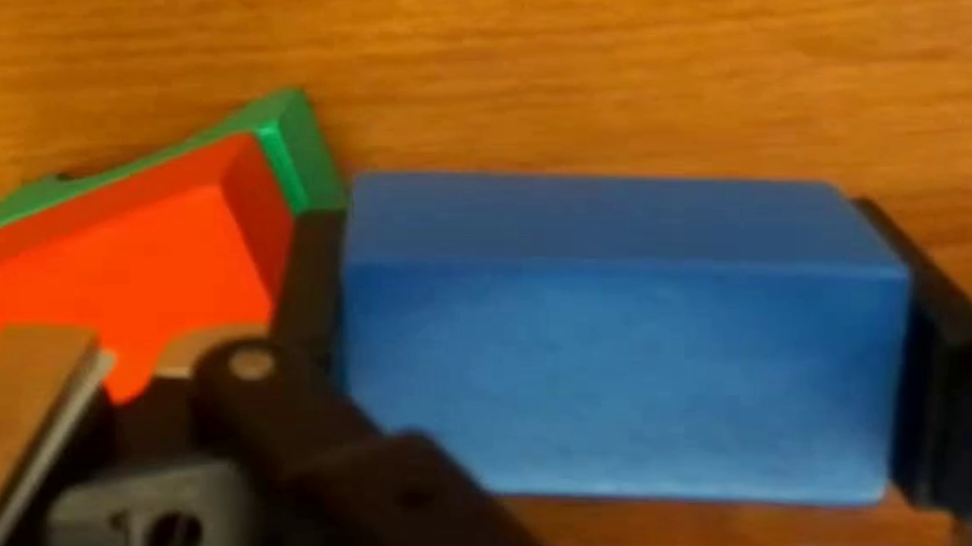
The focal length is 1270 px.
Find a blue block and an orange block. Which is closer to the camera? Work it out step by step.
Blue block: pixel (624, 385), depth ≈ 14.3 cm
Orange block: pixel (139, 262), depth ≈ 18.2 cm
Depths: 14.3 < 18.2
Answer: blue block
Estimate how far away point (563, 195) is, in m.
0.16
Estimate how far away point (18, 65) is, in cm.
23.9
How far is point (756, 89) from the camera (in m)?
0.23
